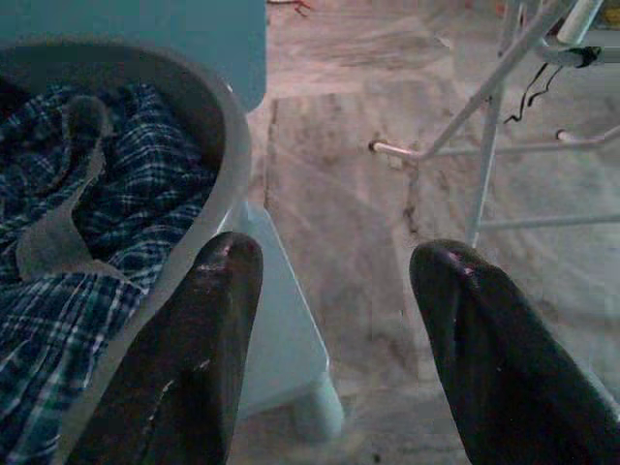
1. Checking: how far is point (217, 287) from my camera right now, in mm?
71
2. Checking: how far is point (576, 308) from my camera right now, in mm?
821
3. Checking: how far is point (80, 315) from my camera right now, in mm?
157
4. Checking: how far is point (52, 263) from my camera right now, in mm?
195
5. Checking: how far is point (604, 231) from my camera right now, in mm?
936
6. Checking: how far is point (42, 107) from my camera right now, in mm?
321
